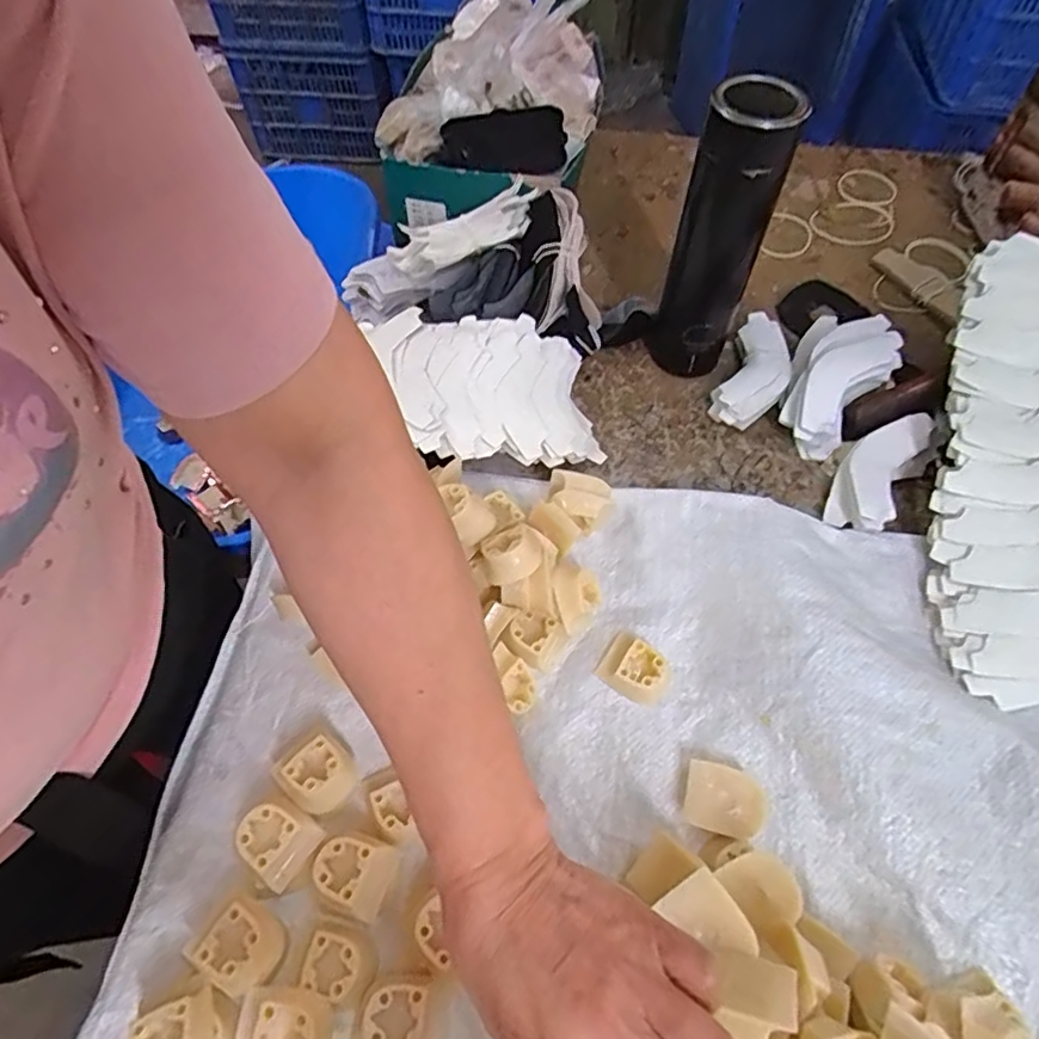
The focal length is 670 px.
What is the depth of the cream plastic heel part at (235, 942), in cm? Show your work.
Edge pixels: (273, 914), (210, 983)
Actual span ~ 5.0 cm
Apparent span = sqrt((273 - 210)**2 + (983 - 914)**2) = 93 px
Distance = focal length * actual span / apparent span = 670 * 5.0 / 93 = 36.0 cm
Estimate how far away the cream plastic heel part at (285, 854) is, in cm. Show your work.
Edge pixels: (309, 816), (261, 885)
Actual span ~ 4.9 cm
Apparent span = sqrt((309 - 261)**2 + (885 - 816)**2) = 84 px
Distance = focal length * actual span / apparent span = 670 * 4.9 / 84 = 39.1 cm
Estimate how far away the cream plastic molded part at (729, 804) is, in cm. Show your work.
Edge pixels: (683, 789), (766, 811)
Actual span ~ 5.3 cm
Apparent span = sqrt((766 - 683)**2 + (811 - 789)**2) = 86 px
Distance = focal length * actual span / apparent span = 670 * 5.3 / 86 = 41.3 cm
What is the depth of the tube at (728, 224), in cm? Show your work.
Edge pixels: (772, 75), (662, 369)
Actual span ~ 24.7 cm
Apparent span = sqrt((772 - 662)**2 + (369 - 75)**2) = 314 px
Distance = focal length * actual span / apparent span = 670 * 24.7 / 314 = 52.7 cm
